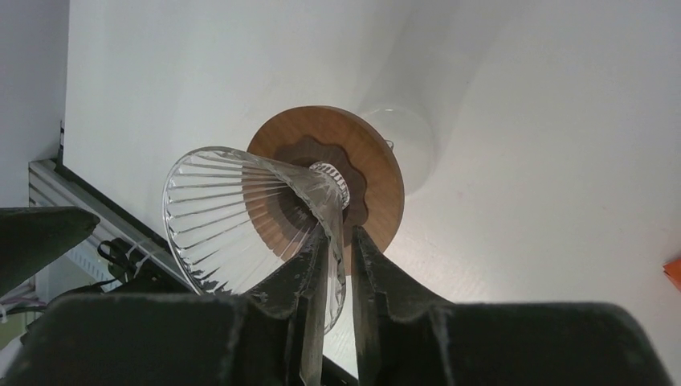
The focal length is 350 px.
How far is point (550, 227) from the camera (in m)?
0.28
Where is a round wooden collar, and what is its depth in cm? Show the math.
Location: (311, 134)
Opposite edges: (288, 110), (391, 239)
Size in pixels = sqrt((391 - 288)^2 + (239 - 110)^2) = 165 px
Physical size ≈ 8.8 cm
Depth = focal length * physical size / size in pixels = 350 * 8.8 / 165 = 18.7 cm
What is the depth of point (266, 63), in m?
0.35
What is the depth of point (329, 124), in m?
0.18
